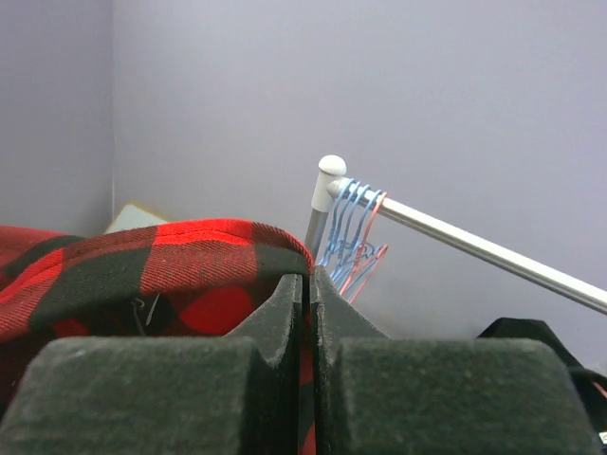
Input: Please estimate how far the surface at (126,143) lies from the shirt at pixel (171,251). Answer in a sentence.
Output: The actual distance between the surface at (126,143) and the shirt at pixel (171,251) is close to 85.9 centimeters.
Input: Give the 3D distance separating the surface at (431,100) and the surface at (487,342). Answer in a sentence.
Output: A string stretched from the surface at (431,100) to the surface at (487,342) would measure 60.9 centimeters.
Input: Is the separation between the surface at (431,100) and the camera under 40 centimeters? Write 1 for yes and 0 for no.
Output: 0
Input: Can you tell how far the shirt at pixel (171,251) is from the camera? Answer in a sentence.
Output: From the lens, the shirt at pixel (171,251) is about 14.1 centimeters away.
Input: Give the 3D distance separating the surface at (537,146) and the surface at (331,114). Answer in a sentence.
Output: Measured point to point, the surface at (537,146) and the surface at (331,114) are 32.8 centimeters apart.
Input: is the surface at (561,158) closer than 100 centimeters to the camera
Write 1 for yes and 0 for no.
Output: 1
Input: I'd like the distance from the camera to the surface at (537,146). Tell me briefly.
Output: The surface at (537,146) is at a depth of 54.5 centimeters.
